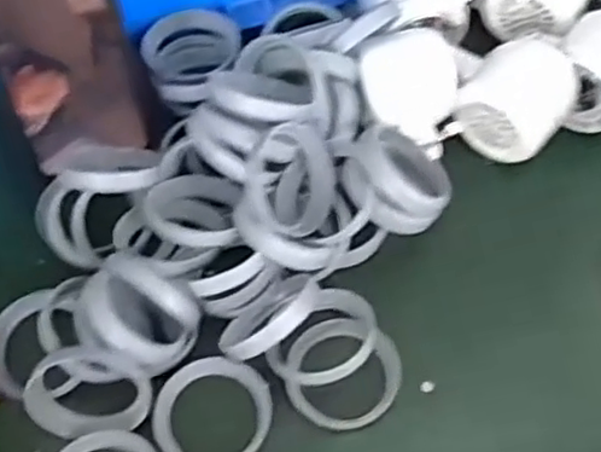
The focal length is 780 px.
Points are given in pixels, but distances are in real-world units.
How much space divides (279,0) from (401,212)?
20.2 centimetres

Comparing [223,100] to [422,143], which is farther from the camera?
[422,143]

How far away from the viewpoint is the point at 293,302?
1.325 ft

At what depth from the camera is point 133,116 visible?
0.48m

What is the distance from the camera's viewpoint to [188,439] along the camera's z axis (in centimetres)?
39.8

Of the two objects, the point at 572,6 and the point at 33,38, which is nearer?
the point at 33,38

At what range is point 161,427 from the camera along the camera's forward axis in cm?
39.9

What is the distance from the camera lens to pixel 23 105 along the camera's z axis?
1.488 ft

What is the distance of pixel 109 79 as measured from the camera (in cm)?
45.7

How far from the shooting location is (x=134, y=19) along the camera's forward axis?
0.50m

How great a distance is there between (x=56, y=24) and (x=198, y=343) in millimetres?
193

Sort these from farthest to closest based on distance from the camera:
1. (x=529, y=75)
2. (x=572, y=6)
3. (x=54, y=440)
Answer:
1. (x=572, y=6)
2. (x=529, y=75)
3. (x=54, y=440)

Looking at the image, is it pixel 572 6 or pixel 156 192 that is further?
pixel 572 6

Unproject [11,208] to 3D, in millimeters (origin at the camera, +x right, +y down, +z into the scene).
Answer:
(-176, -10, 475)

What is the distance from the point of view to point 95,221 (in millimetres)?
440

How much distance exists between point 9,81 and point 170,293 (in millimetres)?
160

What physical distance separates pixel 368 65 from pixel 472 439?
0.22 m

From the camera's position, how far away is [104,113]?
0.47 meters

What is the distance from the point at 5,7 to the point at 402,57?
0.22 m

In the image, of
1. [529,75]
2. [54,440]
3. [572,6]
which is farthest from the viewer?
[572,6]

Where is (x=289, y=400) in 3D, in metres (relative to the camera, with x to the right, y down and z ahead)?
(-0.006, 0.093, 0.409)

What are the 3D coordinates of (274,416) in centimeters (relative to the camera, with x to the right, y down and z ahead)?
(-1.4, 10.1, 40.6)

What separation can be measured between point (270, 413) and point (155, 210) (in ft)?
0.41
